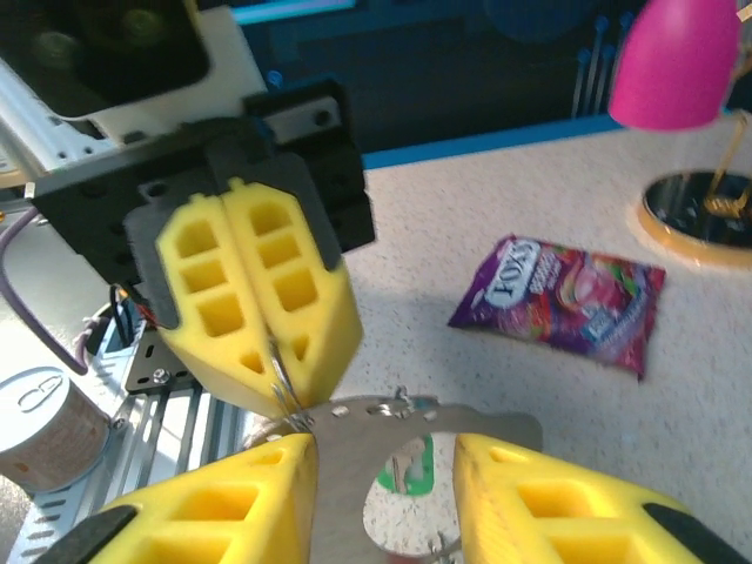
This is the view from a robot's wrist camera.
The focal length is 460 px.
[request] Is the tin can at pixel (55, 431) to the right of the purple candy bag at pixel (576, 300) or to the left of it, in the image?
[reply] left
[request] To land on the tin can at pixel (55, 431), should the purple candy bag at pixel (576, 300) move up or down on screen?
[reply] down
